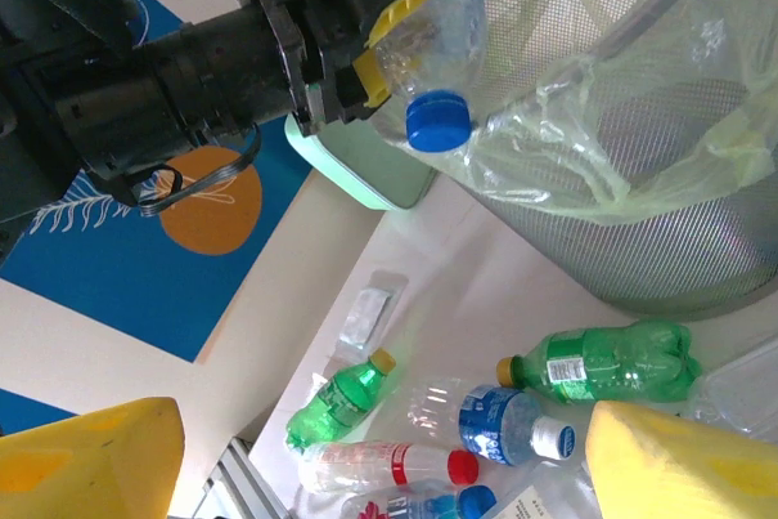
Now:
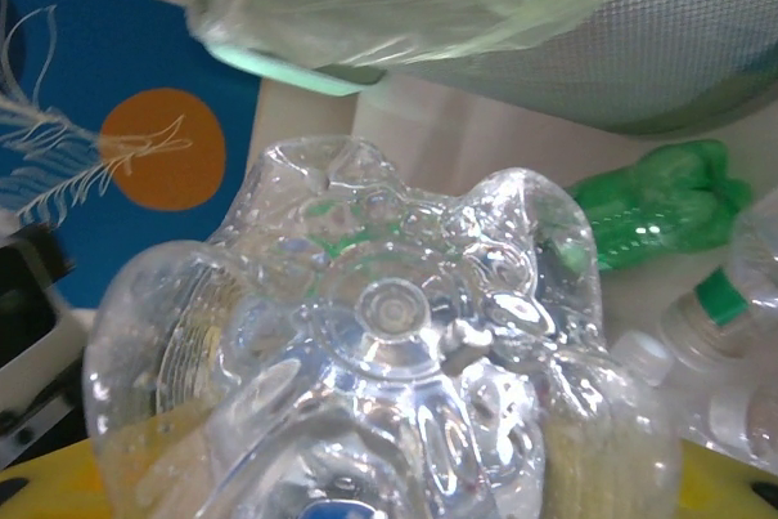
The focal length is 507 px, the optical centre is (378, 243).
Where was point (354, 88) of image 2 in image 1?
[387, 206]
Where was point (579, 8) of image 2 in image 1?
[640, 214]
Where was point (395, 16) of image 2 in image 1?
[543, 181]
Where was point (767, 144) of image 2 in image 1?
[713, 342]
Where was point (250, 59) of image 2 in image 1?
[319, 155]
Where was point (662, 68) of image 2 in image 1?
[664, 268]
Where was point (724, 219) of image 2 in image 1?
[682, 383]
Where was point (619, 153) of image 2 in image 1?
[606, 321]
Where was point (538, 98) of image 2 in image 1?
[576, 260]
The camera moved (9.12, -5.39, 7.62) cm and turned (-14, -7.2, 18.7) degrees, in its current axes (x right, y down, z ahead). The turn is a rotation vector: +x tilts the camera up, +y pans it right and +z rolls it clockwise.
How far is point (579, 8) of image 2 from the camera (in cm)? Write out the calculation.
In image 1: (640, 214)
Lens distortion: small
Without the rotation = (640, 214) rotated by (14, 7.2, -18.7) degrees = (699, -29)
Parallax in x = 699 - 579 = 120 px
Pixels from centre = 699 - 378 = 321 px
Depth = (focal length * move right - pixels from centre * move ahead) / parallax = (507 * 9.12 - 321 * 7.62) / 120 = (4623.84 - 2446.02) / 120 = 2177.82 / 120 = 18.1 cm
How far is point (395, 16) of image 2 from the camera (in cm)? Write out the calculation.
In image 1: (543, 181)
Lens distortion: small
Without the rotation = (543, 181) rotated by (14, 7.2, -18.7) degrees = (578, -25)
Parallax in x = 578 - 395 = 183 px
Pixels from centre = 578 - 378 = 200 px
Depth = (focal length * move right - pixels from centre * move ahead) / parallax = (507 * 9.12 - 200 * 7.62) / 183 = (4623.84 - 1524) / 183 = 3099.84 / 183 = 16.9 cm
